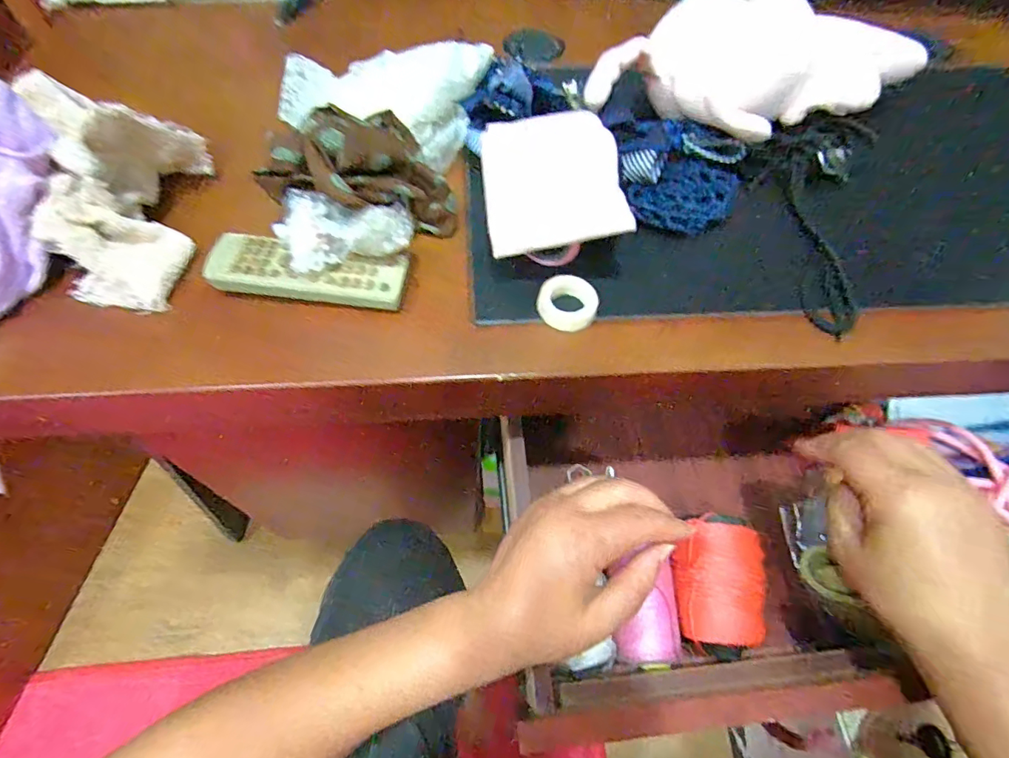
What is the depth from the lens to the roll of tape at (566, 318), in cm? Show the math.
Edge pixels: (535, 303), (599, 303)
Real size across the view ≈ 4.1 cm
Size in pixels = 599 − 535 = 64 px
Focal length ≈ 480 px
Distance = focal length × real size / size in pixels = 480 × 4.1 / 64 = 30.7 cm
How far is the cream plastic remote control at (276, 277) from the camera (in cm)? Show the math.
Edge pixels: (204, 260), (406, 285)
Real size across the view ≈ 12.8 cm
Size in pixels = √((406 − 204)² + (285 − 260)²) = 204 px
Distance = focal length × real size / size in pixels = 480 × 12.8 / 204 = 30.1 cm
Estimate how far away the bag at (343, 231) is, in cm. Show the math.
Edge pixels: (271, 226), (409, 247)
Real size across the view ≈ 8.7 cm
Size in pixels = √((409 − 271)² + (247 − 226)²) = 140 px
Distance = focal length × real size / size in pixels = 480 × 8.7 / 140 = 29.8 cm
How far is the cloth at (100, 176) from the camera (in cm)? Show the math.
Edge pixels: (21, 73), (165, 309)
Real size across the view ≈ 17.0 cm
Size in pixels = √((165 − 21)² + (309 − 73)²) = 276 px
Distance = focal length × real size / size in pixels = 480 × 17.0 / 276 = 29.6 cm
